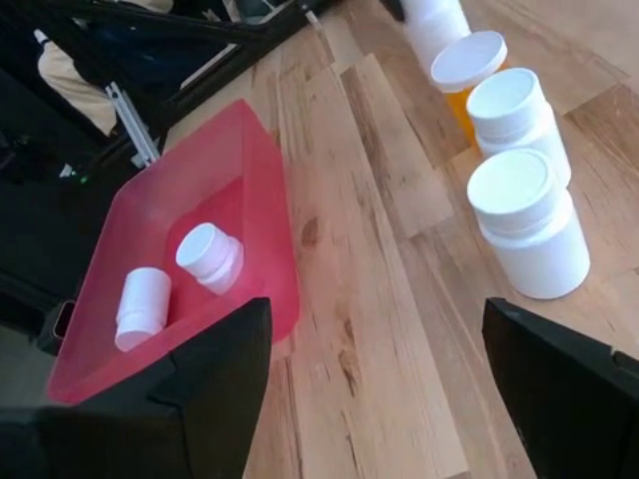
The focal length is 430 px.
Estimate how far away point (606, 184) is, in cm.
23.4
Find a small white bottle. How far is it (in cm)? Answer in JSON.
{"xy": [519, 200], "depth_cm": 17.2}
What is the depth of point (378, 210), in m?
0.323
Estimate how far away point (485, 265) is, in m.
0.247
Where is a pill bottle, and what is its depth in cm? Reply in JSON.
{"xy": [473, 57], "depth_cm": 25.3}
